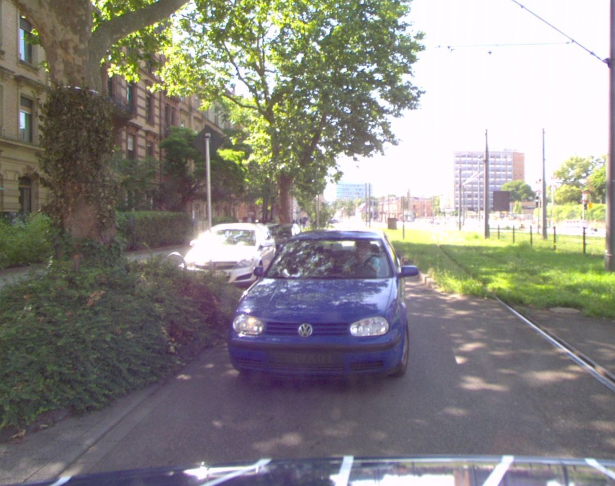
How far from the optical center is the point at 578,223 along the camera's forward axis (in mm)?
57789

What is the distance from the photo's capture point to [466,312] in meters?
8.17

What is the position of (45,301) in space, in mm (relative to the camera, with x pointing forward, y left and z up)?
(5296, 2717, -608)

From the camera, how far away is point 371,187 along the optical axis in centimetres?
7017

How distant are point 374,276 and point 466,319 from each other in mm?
2578

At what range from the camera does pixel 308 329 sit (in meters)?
4.22

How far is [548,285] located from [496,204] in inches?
2464

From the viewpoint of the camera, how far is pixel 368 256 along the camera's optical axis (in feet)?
19.4

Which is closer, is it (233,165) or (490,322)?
(490,322)

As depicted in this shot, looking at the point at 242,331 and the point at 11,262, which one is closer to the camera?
the point at 242,331

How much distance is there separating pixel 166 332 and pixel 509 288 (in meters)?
7.46

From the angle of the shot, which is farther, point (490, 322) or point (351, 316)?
point (490, 322)

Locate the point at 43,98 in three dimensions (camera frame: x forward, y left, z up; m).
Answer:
(6.10, 3.22, 1.81)

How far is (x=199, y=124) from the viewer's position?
48.0 meters

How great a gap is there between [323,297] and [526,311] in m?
4.64

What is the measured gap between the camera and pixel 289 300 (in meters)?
4.84

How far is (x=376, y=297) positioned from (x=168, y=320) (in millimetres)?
2485

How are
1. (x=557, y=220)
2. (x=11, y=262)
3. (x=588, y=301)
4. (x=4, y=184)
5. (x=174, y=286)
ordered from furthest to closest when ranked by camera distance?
(x=557, y=220)
(x=4, y=184)
(x=11, y=262)
(x=588, y=301)
(x=174, y=286)

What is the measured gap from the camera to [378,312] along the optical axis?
444 centimetres

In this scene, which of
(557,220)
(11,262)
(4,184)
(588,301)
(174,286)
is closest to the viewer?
(174,286)

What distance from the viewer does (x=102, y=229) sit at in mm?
6416

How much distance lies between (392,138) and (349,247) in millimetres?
19657

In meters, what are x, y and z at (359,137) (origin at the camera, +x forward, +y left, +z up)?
(22.67, -2.69, 5.15)
